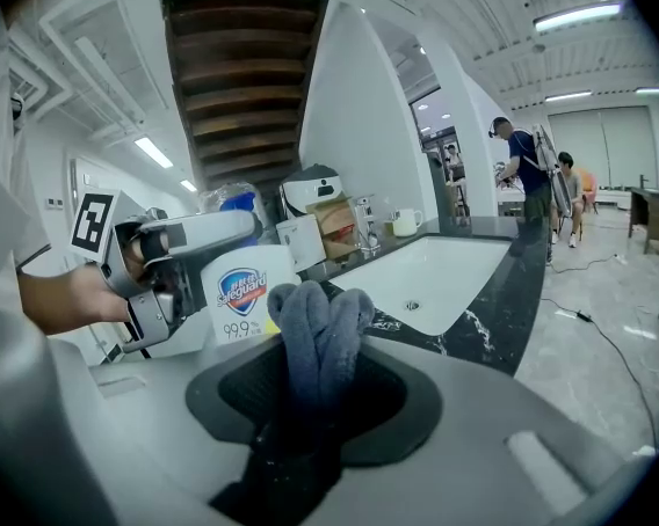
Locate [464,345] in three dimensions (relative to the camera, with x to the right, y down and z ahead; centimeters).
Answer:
(14.7, 9.2, 15.9)

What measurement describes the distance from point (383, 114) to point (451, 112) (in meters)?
0.873

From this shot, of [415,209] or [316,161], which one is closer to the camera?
[415,209]

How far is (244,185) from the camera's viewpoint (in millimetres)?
1246

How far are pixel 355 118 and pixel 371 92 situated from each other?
25.6 centimetres

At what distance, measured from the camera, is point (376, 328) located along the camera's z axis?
8.93 inches

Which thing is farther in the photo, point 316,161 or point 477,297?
point 316,161

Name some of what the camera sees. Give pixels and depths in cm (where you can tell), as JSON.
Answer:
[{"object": "grey cloth", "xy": [319, 327], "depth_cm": 8.9}, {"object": "label", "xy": [243, 290]}]

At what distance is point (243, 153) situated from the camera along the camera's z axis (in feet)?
5.815

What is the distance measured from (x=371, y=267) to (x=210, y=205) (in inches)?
52.27

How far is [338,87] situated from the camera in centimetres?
110.4

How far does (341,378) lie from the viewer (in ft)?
0.258

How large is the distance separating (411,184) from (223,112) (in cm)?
186.3

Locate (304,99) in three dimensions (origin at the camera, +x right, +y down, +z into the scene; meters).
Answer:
(-0.238, -1.704, 1.370)

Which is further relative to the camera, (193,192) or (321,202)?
(193,192)

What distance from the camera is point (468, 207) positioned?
95.27 inches

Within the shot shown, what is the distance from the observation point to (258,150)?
1822mm

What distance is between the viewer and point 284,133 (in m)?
1.756
